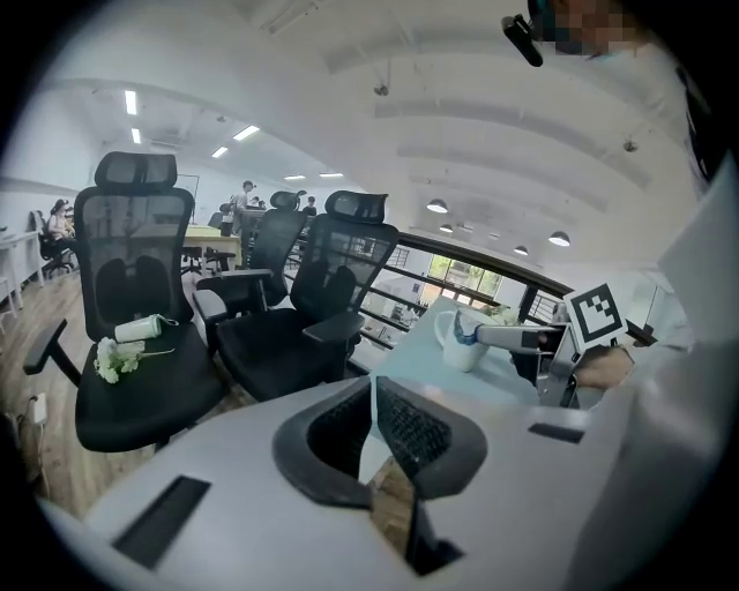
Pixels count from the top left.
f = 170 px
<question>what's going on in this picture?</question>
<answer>it's a fisheye view of a bright office, with a gripper in front, black mesh chairs on the left and another gripper at a light blue table on the right.</answer>
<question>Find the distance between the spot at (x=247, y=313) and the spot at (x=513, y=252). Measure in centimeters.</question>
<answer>approximately 806 cm</answer>
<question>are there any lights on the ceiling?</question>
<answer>yes, there are several lights up there.</answer>
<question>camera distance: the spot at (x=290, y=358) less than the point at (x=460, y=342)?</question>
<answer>no</answer>
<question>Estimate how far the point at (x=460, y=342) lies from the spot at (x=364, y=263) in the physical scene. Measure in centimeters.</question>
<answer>approximately 58 cm</answer>
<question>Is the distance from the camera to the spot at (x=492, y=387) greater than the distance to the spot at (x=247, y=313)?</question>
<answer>no</answer>
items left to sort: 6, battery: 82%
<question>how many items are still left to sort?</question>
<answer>6 items left</answer>
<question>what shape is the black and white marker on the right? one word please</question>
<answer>square</answer>
